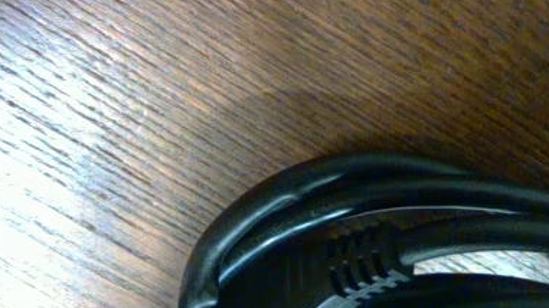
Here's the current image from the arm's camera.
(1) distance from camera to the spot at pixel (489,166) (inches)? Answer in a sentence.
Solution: From the viewpoint of this photo, the spot at pixel (489,166) is 3.1 inches away.
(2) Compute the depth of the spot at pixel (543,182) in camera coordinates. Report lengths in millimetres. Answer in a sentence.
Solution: The spot at pixel (543,182) appears at a camera distance of 77 millimetres.
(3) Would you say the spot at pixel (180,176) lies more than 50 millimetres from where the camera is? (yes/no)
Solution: Yes
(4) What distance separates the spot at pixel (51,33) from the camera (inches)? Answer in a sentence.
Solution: The spot at pixel (51,33) sits 3.9 inches from the camera.
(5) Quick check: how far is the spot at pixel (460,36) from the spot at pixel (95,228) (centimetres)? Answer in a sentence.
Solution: Between the spot at pixel (460,36) and the spot at pixel (95,228), the distance is 9.0 centimetres.
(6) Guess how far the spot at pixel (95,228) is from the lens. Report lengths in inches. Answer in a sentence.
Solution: The camera is separated from the spot at pixel (95,228) by 4.5 inches.
